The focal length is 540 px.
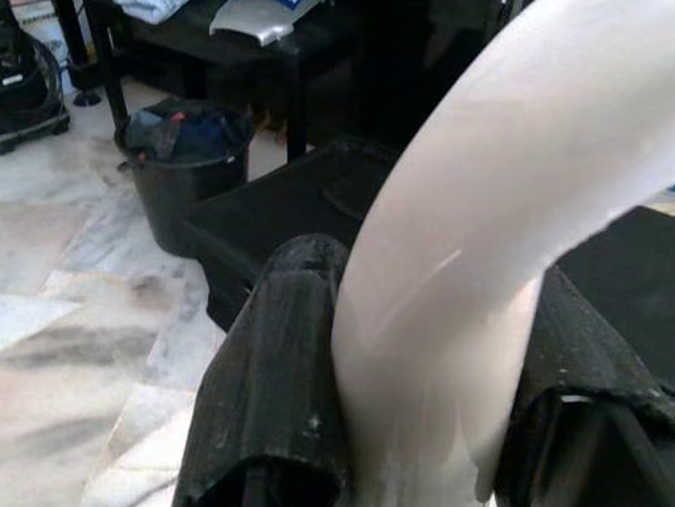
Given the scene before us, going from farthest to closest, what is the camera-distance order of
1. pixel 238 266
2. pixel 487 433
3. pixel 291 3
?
pixel 291 3
pixel 238 266
pixel 487 433

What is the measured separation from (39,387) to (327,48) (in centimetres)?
82.9

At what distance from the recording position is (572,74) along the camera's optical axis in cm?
6.6

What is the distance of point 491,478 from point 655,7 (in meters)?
0.06

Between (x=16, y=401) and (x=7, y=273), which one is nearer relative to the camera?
(x=16, y=401)

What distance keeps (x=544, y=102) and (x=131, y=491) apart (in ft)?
2.98

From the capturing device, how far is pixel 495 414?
0.06 metres

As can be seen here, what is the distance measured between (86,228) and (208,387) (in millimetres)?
1346

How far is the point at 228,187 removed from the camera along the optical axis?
1093 millimetres

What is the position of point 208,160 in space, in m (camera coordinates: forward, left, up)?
(1.024, 0.245, 0.176)

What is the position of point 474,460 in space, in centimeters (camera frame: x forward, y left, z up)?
(6.4, -1.6, -2.5)

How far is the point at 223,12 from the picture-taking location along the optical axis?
1.05 meters

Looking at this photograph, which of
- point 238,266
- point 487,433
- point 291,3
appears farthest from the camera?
point 291,3

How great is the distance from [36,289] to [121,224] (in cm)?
25.0

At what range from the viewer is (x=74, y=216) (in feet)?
4.30

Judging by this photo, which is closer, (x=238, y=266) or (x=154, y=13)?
(x=238, y=266)

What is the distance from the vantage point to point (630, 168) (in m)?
0.07

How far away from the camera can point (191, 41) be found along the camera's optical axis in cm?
109.3

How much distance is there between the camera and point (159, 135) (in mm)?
1079

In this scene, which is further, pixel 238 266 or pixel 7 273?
pixel 7 273

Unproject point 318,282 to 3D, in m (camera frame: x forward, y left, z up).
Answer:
(0.071, 0.002, -0.004)

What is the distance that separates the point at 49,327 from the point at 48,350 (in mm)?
58

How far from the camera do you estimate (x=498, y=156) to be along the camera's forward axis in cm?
7.1
